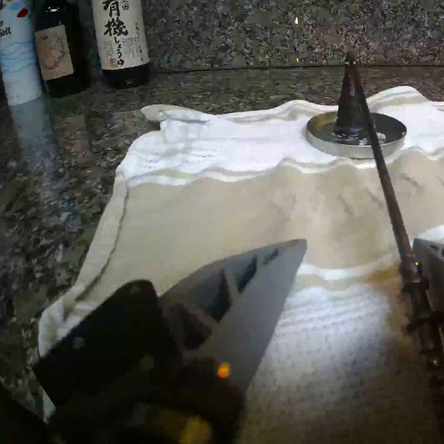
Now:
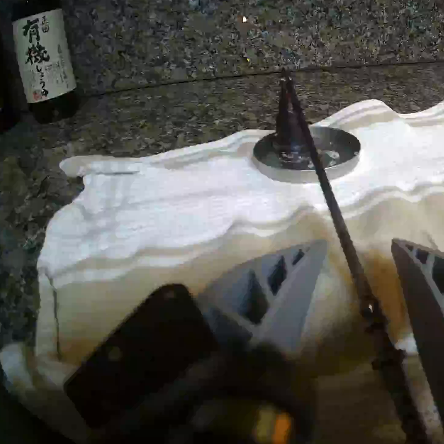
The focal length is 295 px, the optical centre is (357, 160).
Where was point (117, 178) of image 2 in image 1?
[189, 125]
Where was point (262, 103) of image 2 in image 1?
[310, 87]
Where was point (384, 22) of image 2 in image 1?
[425, 26]
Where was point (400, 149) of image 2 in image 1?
[426, 124]
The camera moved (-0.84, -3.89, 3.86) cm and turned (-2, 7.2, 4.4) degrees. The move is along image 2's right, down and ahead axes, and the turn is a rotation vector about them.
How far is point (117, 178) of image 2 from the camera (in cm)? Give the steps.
Same point in image 1: (189, 125)
Lens distortion: too large to triangulate
Depth ≈ 18.2 cm
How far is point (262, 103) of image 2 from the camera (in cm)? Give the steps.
Same point in image 1: (310, 87)
Lens distortion: small
With the camera's turn undone = (310, 87) rotated by (2, -7.2, -4.4) degrees = (264, 79)
Shift in y = 79 − 103 = -24 px
Pixels from centre = 79 − 160 = -81 px
Depth = (focal length × move down − pixels from centre × move ahead) / shift = (295 × (-3.89) − (-81) × 3.86) / (-24) = (-1147.55 − (-312.66)) / (-24) = -834.89 / (-24) = 34.8 cm
